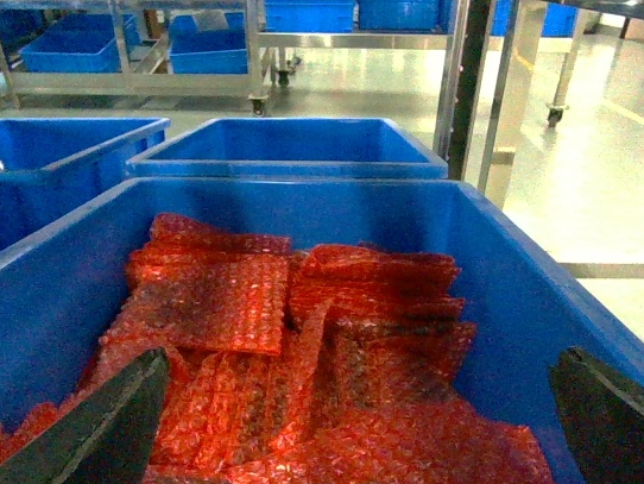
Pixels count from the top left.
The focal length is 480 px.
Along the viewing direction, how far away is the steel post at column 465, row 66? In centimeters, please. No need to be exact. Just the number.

71

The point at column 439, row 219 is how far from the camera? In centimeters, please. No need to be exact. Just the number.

50

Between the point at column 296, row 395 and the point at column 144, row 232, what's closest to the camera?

point at column 296, row 395

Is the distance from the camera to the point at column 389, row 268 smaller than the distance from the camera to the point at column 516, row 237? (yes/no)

No.

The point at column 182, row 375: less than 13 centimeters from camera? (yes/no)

No.

